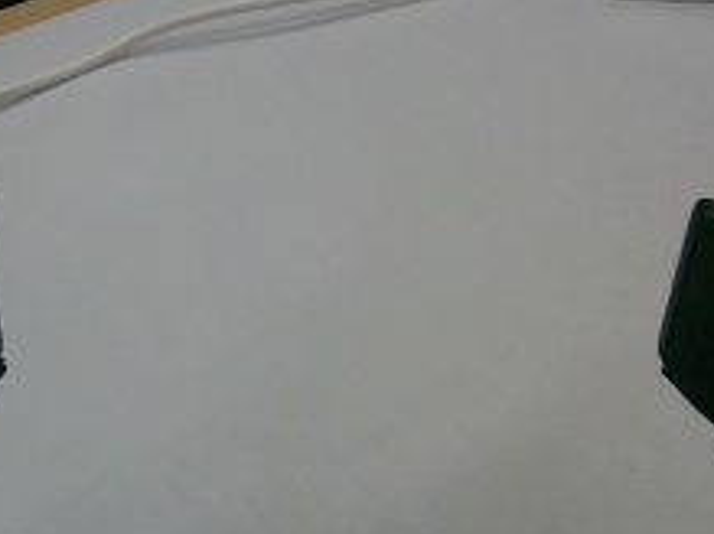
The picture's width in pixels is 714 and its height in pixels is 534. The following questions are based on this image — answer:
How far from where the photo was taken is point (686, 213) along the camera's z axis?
26.3cm

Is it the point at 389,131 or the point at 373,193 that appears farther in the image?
the point at 389,131

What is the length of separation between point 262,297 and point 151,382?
4.7 centimetres

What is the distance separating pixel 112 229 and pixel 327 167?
0.09m

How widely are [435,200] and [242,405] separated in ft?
0.37

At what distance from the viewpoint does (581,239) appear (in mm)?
254

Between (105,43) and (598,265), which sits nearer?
(598,265)

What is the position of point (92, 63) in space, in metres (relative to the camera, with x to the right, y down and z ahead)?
(-0.143, -0.111, 0.369)

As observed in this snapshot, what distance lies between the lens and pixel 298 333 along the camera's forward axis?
0.23 meters

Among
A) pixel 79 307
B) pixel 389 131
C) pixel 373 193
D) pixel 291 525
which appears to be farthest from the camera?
pixel 389 131

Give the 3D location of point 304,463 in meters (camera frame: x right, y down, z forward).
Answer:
(-0.015, 0.053, 0.191)

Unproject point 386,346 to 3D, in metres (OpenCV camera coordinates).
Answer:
(0.008, 0.025, 0.221)

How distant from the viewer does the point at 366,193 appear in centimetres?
27.8

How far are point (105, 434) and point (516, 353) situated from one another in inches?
4.84

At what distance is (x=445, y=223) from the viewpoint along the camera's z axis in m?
0.26

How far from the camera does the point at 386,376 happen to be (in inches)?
8.36

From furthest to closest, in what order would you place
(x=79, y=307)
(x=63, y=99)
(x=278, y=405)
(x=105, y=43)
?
(x=105, y=43), (x=63, y=99), (x=79, y=307), (x=278, y=405)

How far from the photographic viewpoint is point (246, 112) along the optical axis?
0.33 meters

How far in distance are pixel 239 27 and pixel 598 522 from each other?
1.060 ft

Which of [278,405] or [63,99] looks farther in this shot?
[63,99]

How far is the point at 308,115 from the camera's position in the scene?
324 mm

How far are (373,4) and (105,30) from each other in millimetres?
161

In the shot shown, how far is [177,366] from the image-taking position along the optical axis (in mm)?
217
